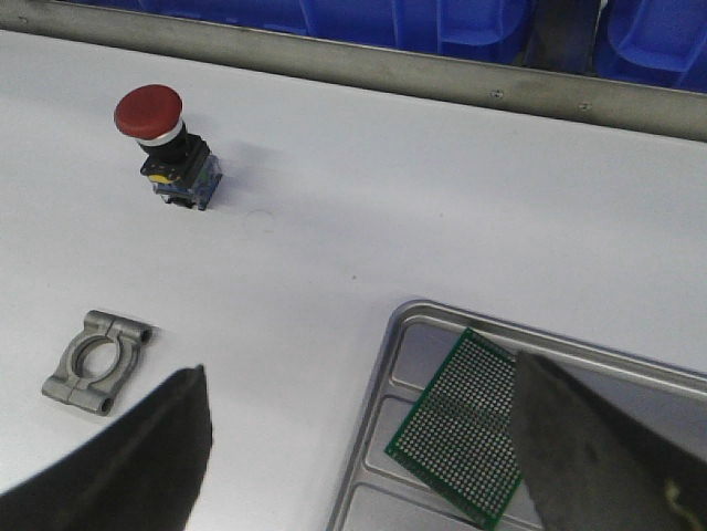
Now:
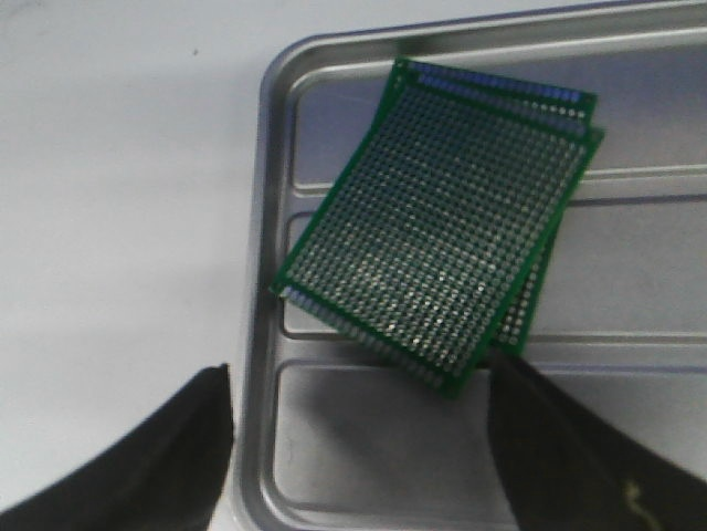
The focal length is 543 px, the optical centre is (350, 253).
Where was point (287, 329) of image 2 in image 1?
[366, 463]
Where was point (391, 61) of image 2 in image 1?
[463, 327]
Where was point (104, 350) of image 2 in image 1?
[254, 436]
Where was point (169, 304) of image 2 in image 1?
[300, 422]
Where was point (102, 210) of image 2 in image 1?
[274, 351]
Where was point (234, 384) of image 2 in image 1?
[327, 484]
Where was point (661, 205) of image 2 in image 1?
hidden
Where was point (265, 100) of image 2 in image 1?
[389, 324]
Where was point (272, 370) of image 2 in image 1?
[351, 484]
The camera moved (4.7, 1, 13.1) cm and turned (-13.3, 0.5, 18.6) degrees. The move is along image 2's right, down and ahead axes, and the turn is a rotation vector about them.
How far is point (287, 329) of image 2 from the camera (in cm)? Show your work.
Match in image 1: (366, 463)
Lens distortion: small
With the camera's turn undone = (366, 463) rotated by (13.3, -0.5, -18.6) degrees = (403, 316)
Parallax in x = 403 - 287 = 116 px
Pixels from centre = 403 - 350 = 53 px
Depth = (focal length · move right - pixels from centre · move ahead) / parallax = (543 · 4.7 - 53 · 13.1) / 116 = (2552.1 - 694.3) / 116 = 1857.8 / 116 = 16.0 cm
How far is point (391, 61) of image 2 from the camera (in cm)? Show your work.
Match in image 1: (463, 327)
Lens distortion: small
With the camera's turn undone = (463, 327) rotated by (13.3, -0.5, -18.6) degrees = (456, 163)
Parallax in y = 163 - 61 = 102 px
Pixels from centre = 163 - 253 = -90 px
Depth = (focal length · move down - pixels from centre · move ahead) / parallax = (543 · 1 - (-90) · 13.1) / 102 = (543 - (-1179)) / 102 = 1722 / 102 = 16.9 cm
